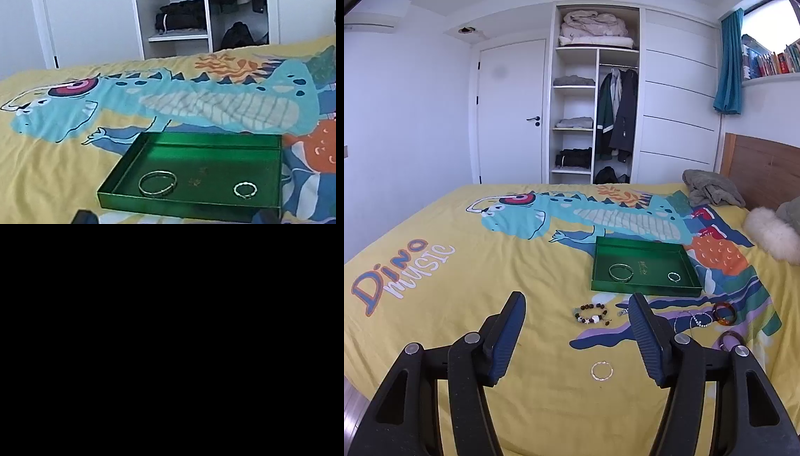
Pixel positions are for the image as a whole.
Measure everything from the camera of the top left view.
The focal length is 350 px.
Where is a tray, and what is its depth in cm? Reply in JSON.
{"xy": [186, 205], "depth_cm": 52.9}
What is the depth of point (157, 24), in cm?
202.8
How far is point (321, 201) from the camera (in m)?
0.497
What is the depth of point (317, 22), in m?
1.583
